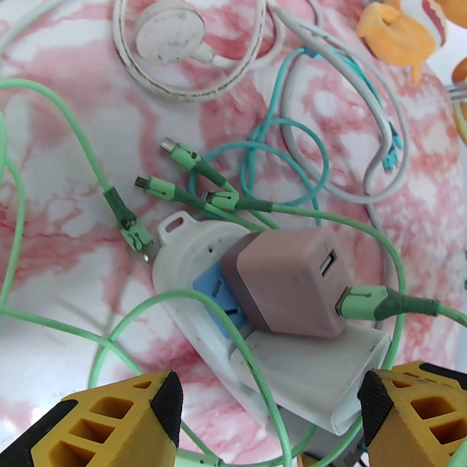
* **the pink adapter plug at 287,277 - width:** 5.2 cm
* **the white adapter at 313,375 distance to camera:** 10.9 cm
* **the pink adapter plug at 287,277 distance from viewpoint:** 10.9 cm
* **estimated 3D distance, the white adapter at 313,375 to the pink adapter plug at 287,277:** 4.0 cm
